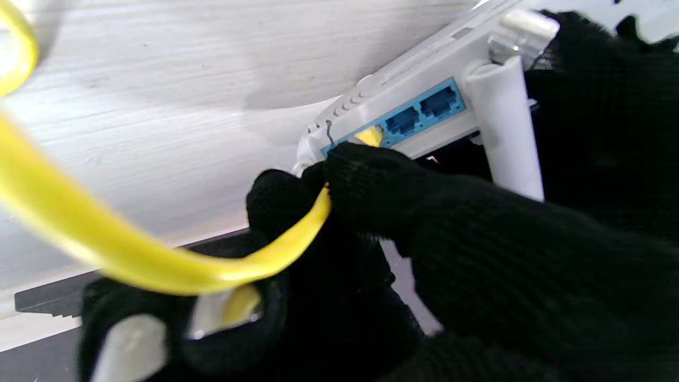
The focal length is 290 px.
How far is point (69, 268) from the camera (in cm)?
33.1
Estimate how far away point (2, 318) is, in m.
0.326
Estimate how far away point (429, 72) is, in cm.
11.3
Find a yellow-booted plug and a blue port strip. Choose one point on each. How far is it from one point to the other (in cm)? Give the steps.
Yellow-booted plug: at (368, 136), depth ≈ 13.3 cm
Blue port strip: at (406, 121), depth ≈ 12.4 cm
Offset across the image ≈ 1.6 cm
Depth offset = 13.3 - 12.4 = 0.9 cm
Total distance = √(offset across the image² + depth offset²) = √(1.6² + 0.9²) = 1.8 cm
